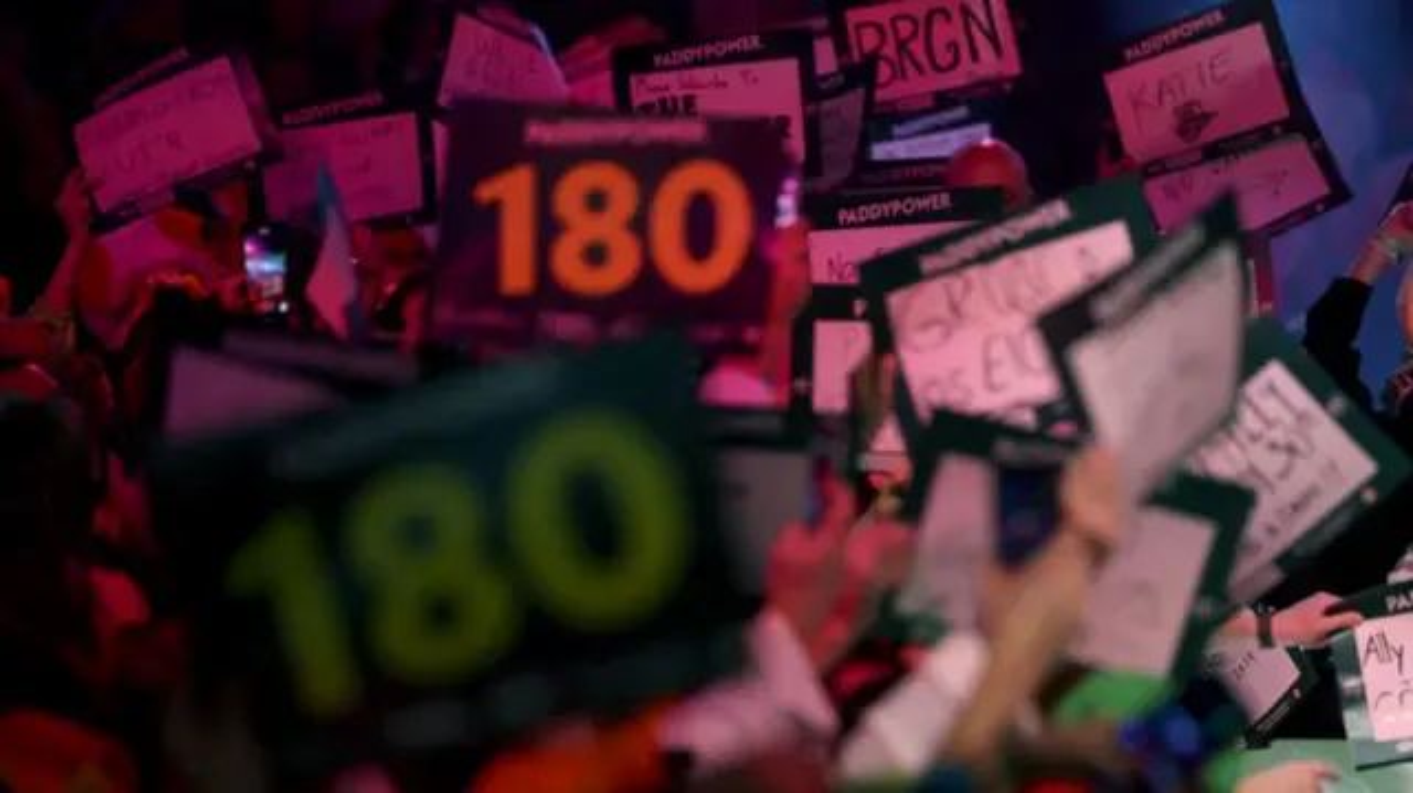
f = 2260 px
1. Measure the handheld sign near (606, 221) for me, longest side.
0.40 m
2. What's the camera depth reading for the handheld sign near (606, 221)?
2.72 m
